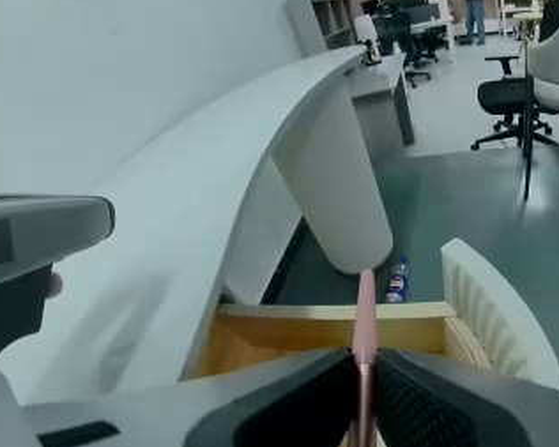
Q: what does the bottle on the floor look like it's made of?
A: It looks like clear plastic with a blue label.
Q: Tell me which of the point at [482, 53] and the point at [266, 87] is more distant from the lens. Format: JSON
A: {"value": "point at [482, 53]"}
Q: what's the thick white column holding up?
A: The column is under the long curved white counter, apparently supporting it.
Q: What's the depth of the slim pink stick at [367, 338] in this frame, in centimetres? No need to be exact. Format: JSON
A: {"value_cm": 11}
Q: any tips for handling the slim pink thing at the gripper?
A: Grip it lightly and keep it clear of the counter edge, since it's thin and could bend or snap.
